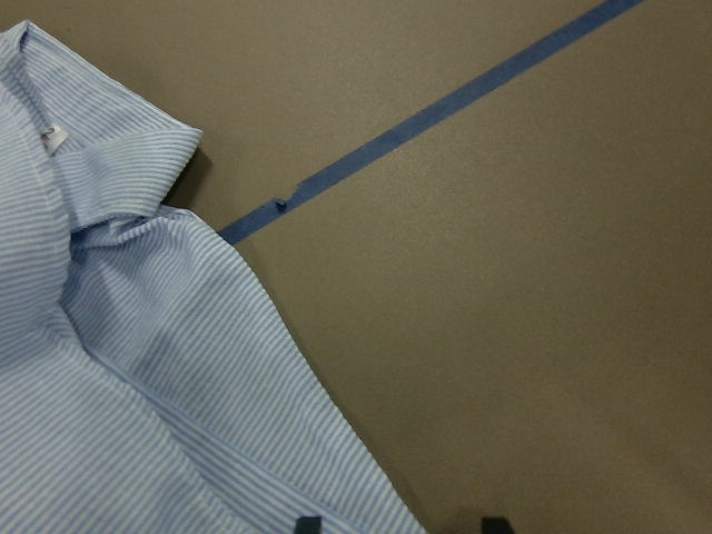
is the spot at pixel [129, 506] nearer to camera compared to the spot at pixel [670, 88]
yes

Farther one, the spot at pixel [628, 381] or the spot at pixel [152, 112]?
the spot at pixel [152, 112]

Estimate the distance that separates the spot at pixel [302, 30] and the spot at pixel [577, 89]. No need to be exact.
14 centimeters

